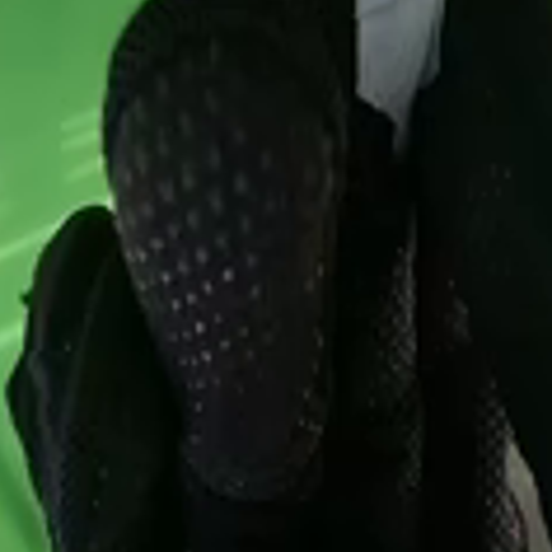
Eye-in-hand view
**which of the point at (39, 58) and the point at (30, 544) does the camera see from farther away**
The point at (30, 544)

**From where this photo was taken, how far away is the point at (63, 58) (centimetres)?**
Approx. 112.9 cm

**depth of the point at (67, 25)
(Unit: centimetres)**
Approx. 111.8 cm

**Camera distance of the point at (53, 105) (centimetres)?**
Approx. 114.2 cm

**Need depth of the point at (7, 77) from the camera. (Unit: centimetres)**
Approx. 111.3 cm

**Let me know the depth of the point at (91, 123). (Unit: centimetres)**
Approx. 116.3 cm

